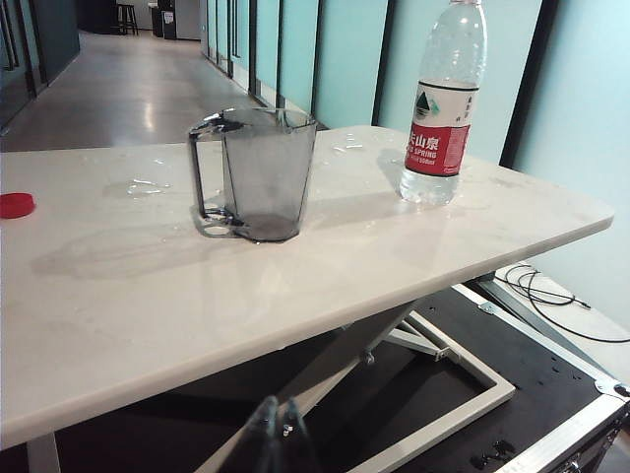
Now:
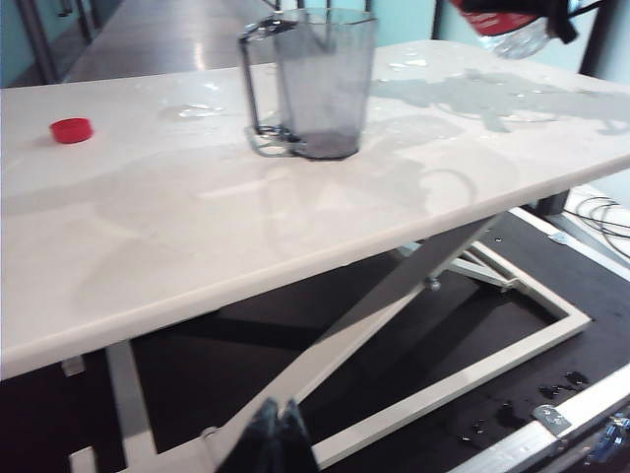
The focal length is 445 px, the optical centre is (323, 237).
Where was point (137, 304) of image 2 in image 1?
[69, 395]
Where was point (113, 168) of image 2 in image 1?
[53, 246]
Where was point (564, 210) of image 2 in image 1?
[495, 277]
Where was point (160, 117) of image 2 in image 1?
[106, 193]
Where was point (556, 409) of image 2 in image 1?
out of view
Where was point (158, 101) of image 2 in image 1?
[105, 175]
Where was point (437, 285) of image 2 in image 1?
[372, 358]
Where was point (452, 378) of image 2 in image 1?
[388, 452]
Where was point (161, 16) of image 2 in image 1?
[113, 75]
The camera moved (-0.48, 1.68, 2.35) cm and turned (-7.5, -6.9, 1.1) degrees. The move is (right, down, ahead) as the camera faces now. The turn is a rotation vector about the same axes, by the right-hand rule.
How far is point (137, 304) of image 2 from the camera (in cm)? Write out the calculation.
In image 1: (69, 395)
Lens distortion: small
Without the rotation = (69, 395) rotated by (7.5, 6.9, -1.1) degrees = (145, 329)
Parallax in y = 329 − 304 = 25 px
Pixels from centre = 329 − 237 = 92 px
Depth = (focal length × move down − pixels from centre × move ahead) ÷ parallax = (445 × 1.68 − 92 × 2.35) ÷ 25 = (747.6 − 216.2) ÷ 25 = 531.4 ÷ 25 = 21.3 cm
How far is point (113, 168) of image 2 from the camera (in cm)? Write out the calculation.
In image 1: (53, 246)
Lens distortion: small
Without the rotation = (53, 246) rotated by (7.5, 6.9, -1.1) degrees = (120, 193)
Parallax in y = 193 − 168 = 25 px
Pixels from centre = 193 − 237 = -44 px
Depth = (focal length × move down − pixels from centre × move ahead) ÷ parallax = (445 × 1.68 − (-44) × 2.35) ÷ 25 = (747.6 − (-103.4)) ÷ 25 = 851 ÷ 25 = 34.0 cm
